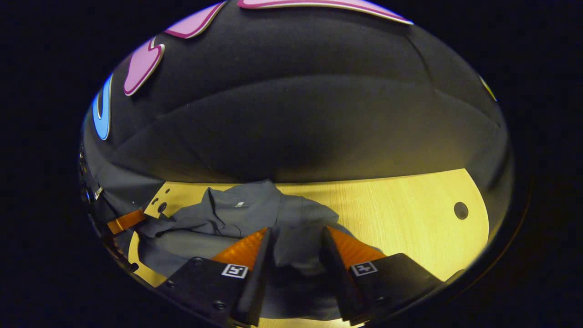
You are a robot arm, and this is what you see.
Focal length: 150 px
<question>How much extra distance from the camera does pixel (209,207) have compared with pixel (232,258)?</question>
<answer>20.5cm</answer>
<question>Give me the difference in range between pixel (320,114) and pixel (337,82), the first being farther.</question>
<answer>3.6cm</answer>
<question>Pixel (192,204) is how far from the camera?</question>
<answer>32.7cm</answer>
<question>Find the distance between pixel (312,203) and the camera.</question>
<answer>24.3cm</answer>
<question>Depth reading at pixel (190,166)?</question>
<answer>27.1cm</answer>
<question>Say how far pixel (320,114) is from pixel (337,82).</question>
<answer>4.5cm</answer>
